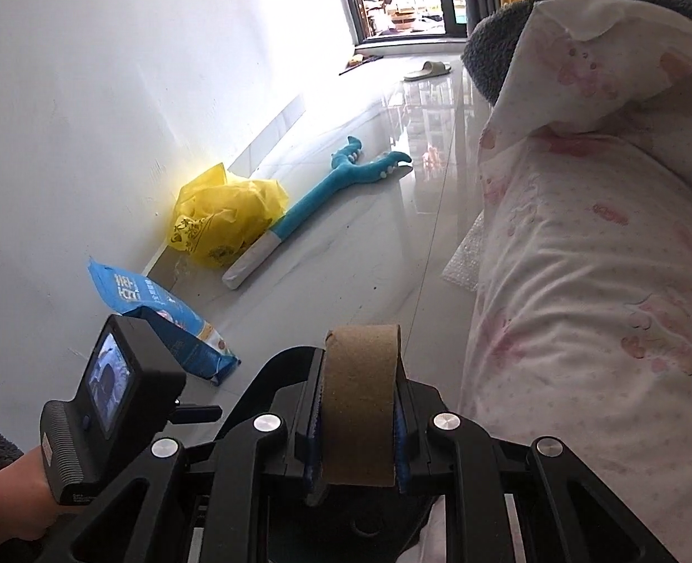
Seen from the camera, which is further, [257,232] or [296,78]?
[296,78]

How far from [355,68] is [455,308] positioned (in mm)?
1681

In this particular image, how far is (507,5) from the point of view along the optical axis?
205 mm

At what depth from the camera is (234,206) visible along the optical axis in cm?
84.7

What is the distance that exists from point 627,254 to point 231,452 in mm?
223

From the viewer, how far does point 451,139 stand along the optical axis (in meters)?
1.036

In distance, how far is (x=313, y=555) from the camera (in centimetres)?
40.0

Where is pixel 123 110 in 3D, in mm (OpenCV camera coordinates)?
(-591, -439, 672)

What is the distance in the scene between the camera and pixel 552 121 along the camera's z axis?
213mm

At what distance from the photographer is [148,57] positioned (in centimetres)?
68.2

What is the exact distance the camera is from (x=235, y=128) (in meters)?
1.085

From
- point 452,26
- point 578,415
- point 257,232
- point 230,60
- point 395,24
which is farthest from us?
point 395,24

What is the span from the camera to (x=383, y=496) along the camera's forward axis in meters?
0.474

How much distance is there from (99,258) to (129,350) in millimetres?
752

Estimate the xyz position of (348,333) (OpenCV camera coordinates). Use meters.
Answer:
(0.001, 0.016, 0.104)

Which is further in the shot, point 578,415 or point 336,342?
point 578,415

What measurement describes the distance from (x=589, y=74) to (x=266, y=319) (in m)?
0.750

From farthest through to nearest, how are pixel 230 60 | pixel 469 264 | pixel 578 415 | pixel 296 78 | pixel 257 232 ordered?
pixel 296 78 > pixel 230 60 > pixel 257 232 > pixel 469 264 > pixel 578 415

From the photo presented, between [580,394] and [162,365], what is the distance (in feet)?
0.700

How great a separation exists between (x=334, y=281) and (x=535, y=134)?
0.583 m

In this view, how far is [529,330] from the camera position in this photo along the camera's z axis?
0.603 ft

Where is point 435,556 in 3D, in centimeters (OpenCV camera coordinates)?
(5.2, 16.7, 15.2)

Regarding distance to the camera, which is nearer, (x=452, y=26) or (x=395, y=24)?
(x=452, y=26)
